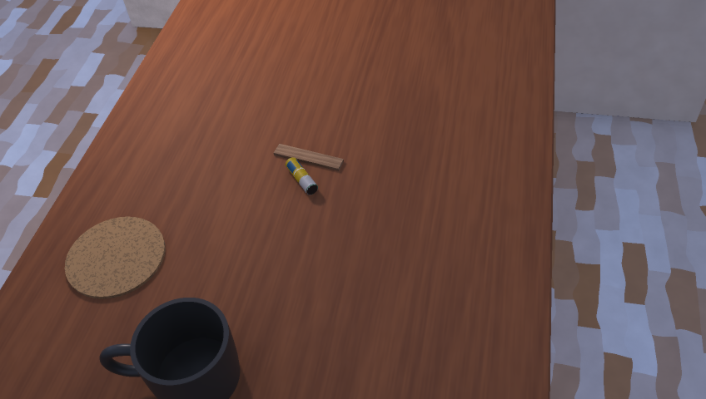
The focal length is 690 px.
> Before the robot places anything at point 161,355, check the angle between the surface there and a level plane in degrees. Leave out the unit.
84
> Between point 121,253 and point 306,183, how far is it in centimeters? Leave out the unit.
20.4
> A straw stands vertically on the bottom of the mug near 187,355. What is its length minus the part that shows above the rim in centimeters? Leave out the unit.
5.8
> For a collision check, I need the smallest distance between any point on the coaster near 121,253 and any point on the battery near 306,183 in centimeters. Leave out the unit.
15.2
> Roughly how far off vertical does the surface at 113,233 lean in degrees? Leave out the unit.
90
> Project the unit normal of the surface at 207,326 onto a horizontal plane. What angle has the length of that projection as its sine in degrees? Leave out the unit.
87
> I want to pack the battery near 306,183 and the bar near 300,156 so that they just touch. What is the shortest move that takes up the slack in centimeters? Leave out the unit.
0.5
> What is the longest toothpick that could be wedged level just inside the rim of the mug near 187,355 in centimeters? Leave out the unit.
7.2
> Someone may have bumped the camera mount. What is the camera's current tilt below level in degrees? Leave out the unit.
49
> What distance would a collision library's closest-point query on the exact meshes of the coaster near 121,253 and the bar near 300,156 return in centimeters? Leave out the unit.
15.5
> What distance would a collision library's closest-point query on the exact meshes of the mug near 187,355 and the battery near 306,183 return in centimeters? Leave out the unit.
18.6
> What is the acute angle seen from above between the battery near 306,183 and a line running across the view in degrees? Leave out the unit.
59
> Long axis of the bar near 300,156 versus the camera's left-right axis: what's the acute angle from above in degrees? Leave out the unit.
22
